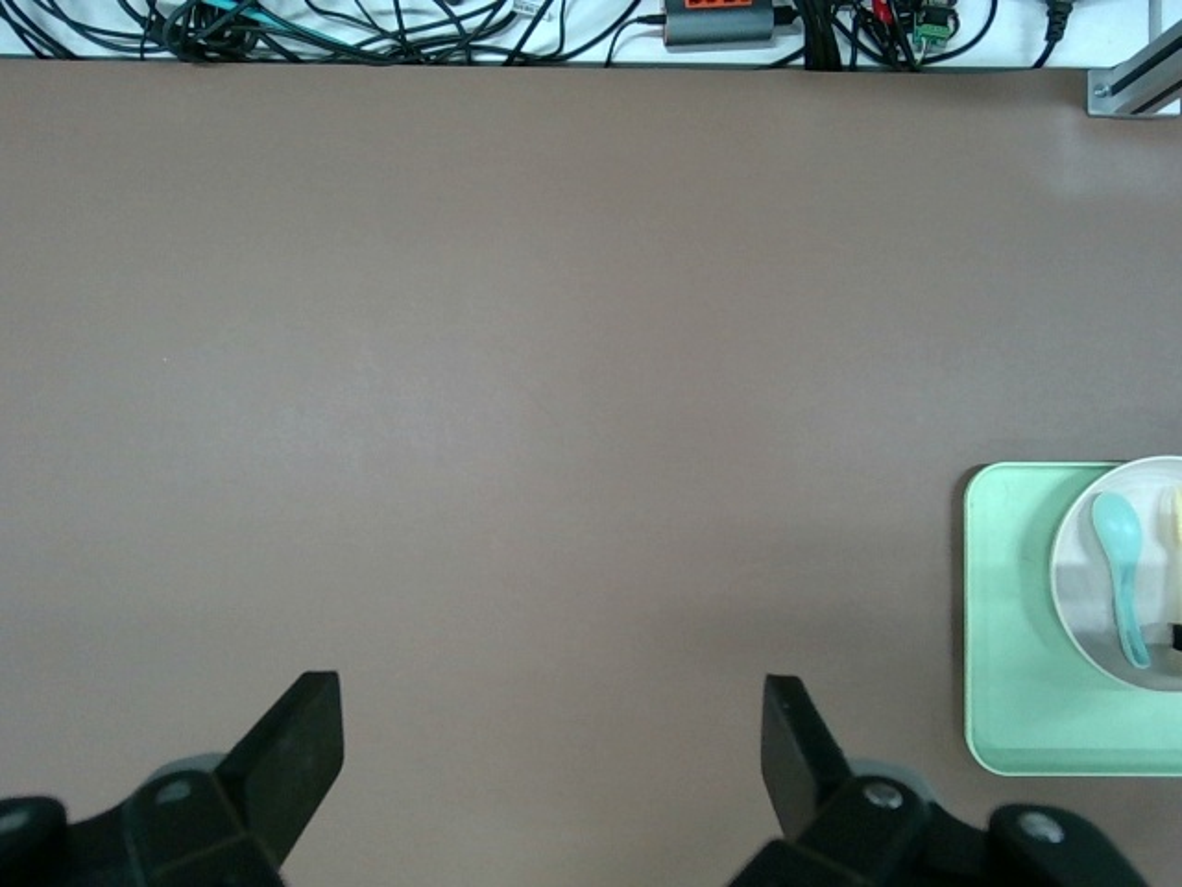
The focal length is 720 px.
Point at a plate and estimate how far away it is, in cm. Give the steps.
Position in the image: (1083, 573)
Opposite edges: (1116, 468), (1116, 679)
Size in the image = 679 − 468 = 211 px
Real size ≈ 17.9 cm
Distance from the camera = focal length × real size ÷ size in the image = 720 × 17.9 ÷ 211 = 61.1 cm
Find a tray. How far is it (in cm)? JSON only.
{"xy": [1007, 629], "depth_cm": 61.5}
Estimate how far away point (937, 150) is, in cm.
63.6
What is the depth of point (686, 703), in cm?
61.4
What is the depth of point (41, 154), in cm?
63.3
